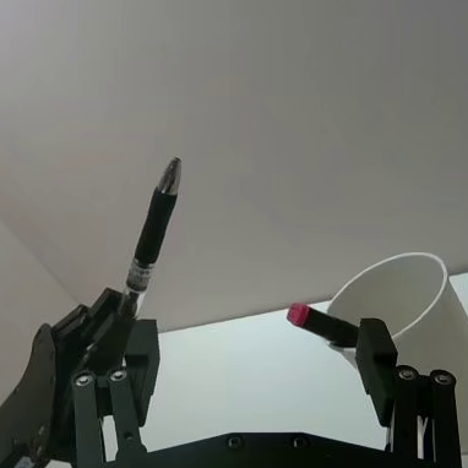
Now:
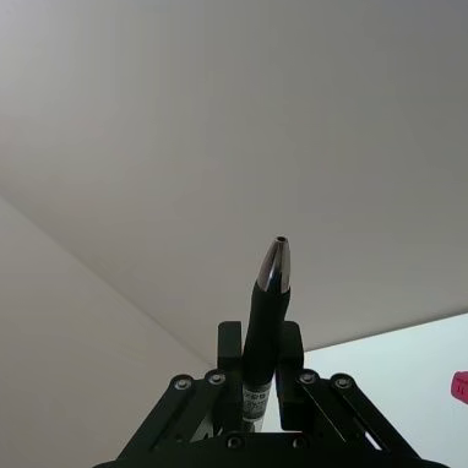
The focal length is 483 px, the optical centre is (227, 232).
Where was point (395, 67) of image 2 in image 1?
[304, 76]
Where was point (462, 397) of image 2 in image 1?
[292, 320]
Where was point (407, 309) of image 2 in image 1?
[289, 290]
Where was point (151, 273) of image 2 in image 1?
[66, 230]
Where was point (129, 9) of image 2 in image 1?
out of view
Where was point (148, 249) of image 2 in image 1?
[68, 205]
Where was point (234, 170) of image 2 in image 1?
[160, 142]
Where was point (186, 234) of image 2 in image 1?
[107, 196]
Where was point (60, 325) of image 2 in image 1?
out of view
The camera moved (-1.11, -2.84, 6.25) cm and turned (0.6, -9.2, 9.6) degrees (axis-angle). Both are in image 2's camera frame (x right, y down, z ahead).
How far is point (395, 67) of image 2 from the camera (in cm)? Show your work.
Same point in image 1: (304, 76)
Lens distortion: small
Corrected for the turn = (304, 76) rotated by (-0.6, 9.2, -9.6) degrees = (357, 59)
Disparity in x = 357 − 395 = -38 px
Pixels from centre = 357 − 227 = 130 px
Depth = (focal length × move right − pixels from centre × move ahead) / disparity = (483 × (-1.11) − 130 × 6.25) / (-38) = (-536.13 − 812.5) / (-38) = -1348.63 / (-38) = 35.5 cm
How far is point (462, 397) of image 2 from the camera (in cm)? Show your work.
Same point in image 1: (292, 320)
Lens distortion: small
Corrected for the turn = (292, 320) rotated by (-0.6, 9.2, -9.6) degrees = (388, 309)
Disparity in y = 309 − 397 = -88 px
Pixels from centre = 309 − 232 = 77 px
Depth = (focal length × move down − pixels from centre × move ahead) / disparity = (483 × (-2.84) − 77 × 6.25) / (-88) = (-1371.72 − 481.25) / (-88) = -1852.97 / (-88) = 21.1 cm
